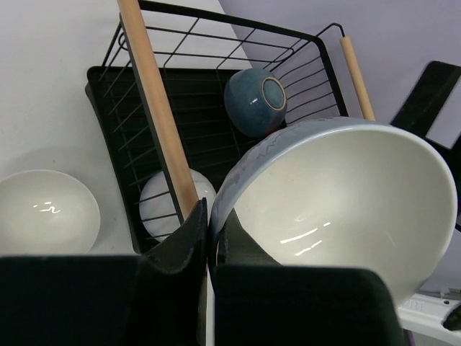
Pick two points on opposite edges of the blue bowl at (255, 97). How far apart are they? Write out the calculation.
Real span ≈ 12.0 cm
Edges: (228, 115), (282, 88)
Apparent span = √((282 − 228)² + (115 − 88)²) = 60 px
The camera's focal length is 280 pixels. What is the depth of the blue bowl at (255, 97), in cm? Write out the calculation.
Depth = focal length × real span ÷ apparent span = 280 × 12.0 ÷ 60 = 56.0 cm
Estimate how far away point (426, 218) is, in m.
0.14
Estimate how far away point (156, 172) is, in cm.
41.5
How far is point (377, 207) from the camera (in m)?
0.16
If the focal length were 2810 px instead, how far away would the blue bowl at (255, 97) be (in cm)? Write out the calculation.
Depth = focal length × real span ÷ apparent span = 2810 × 12.0 ÷ 60 = 562.0 cm
